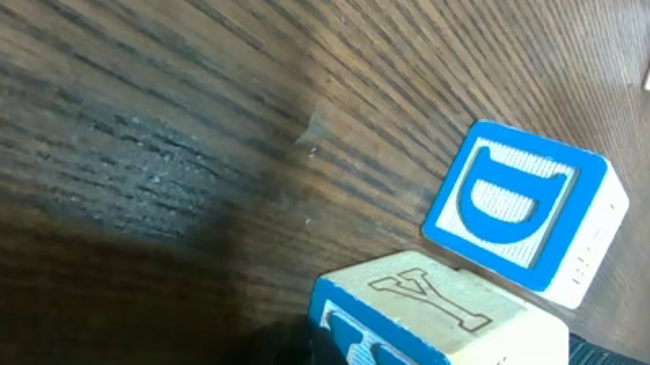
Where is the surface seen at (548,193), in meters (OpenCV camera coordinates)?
(0.044, 0.002, 0.107)

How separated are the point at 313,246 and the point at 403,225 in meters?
0.027

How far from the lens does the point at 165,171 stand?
0.221 ft

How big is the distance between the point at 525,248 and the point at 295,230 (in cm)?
4.7

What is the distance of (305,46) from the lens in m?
0.077

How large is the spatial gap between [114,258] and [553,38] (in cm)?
11.8

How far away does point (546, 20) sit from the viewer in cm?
12.9

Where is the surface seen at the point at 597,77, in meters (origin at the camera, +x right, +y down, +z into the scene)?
(0.084, -0.033, 0.167)

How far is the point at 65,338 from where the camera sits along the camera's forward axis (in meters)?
0.066

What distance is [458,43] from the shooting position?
0.345 ft

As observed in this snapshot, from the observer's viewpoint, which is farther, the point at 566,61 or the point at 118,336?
the point at 566,61

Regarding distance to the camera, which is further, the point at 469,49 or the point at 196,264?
the point at 469,49

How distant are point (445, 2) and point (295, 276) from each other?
0.186 feet

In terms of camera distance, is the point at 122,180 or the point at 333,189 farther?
the point at 333,189

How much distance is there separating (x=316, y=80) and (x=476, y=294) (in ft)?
0.180

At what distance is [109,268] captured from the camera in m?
0.067

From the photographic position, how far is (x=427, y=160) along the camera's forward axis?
0.370 ft

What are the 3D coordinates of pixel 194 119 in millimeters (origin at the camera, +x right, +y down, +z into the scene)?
(-17, -8, 68)

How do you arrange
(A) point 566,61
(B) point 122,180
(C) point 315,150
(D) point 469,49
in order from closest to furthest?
(B) point 122,180 → (C) point 315,150 → (D) point 469,49 → (A) point 566,61

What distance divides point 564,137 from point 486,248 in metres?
0.075

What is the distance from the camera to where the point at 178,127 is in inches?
2.62

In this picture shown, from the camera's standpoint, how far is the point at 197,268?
7.8 cm

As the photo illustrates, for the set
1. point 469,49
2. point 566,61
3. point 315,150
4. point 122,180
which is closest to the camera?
point 122,180
